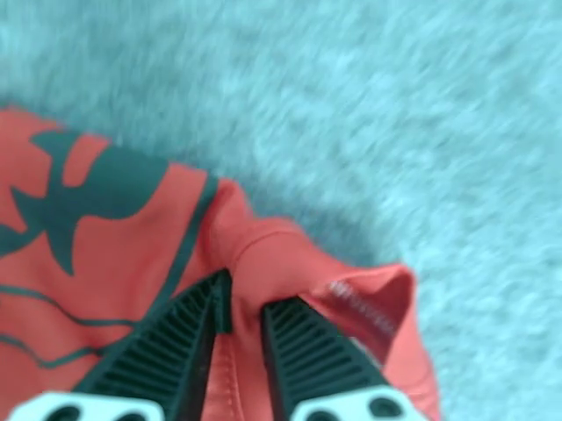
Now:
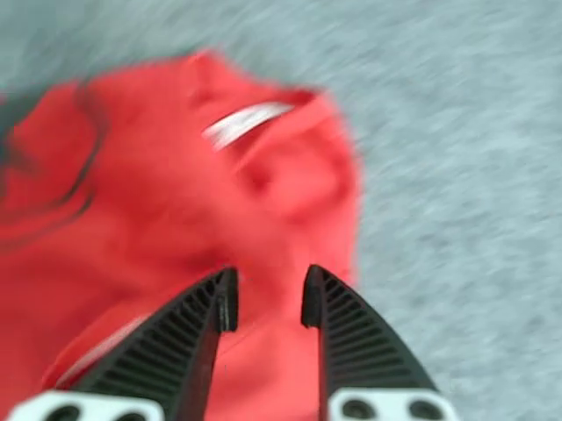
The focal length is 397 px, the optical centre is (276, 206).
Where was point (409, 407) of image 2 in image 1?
on the gripper
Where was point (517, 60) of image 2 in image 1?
out of view
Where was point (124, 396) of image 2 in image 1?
on the gripper
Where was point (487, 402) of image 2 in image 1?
out of view
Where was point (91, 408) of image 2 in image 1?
on the gripper
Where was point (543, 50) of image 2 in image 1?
out of view
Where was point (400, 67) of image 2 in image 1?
out of view
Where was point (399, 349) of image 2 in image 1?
on the gripper
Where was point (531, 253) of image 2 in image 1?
out of view
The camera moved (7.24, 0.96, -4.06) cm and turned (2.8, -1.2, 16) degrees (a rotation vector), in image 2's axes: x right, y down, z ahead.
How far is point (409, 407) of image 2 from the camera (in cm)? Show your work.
In image 1: it moves with the camera, so can't triangulate
Depth by eye ≈ 7.3 cm
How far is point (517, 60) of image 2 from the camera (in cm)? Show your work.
In image 1: out of view, so can't triangulate
Depth by eye ≈ 16.3 cm
